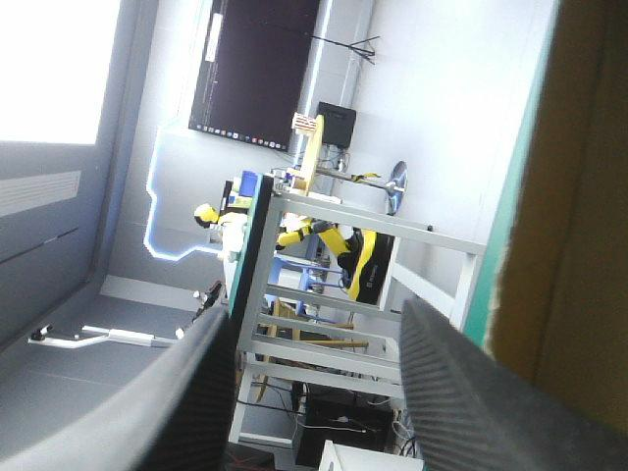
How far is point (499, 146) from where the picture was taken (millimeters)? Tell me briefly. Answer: The range from the camera to point (499, 146) is 2402 mm.
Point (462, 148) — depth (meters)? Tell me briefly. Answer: Point (462, 148) appears at a camera distance of 2.861 m.
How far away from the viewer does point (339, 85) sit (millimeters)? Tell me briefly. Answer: In this image, the depth of point (339, 85) is roughly 6502 mm.
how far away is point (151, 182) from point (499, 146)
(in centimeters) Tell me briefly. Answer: A string stretched from point (499, 146) to point (151, 182) would measure 505.8 cm.
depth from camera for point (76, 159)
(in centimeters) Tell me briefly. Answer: The distance between the lens and point (76, 159) is 527.5 cm.
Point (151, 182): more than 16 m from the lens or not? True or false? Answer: false
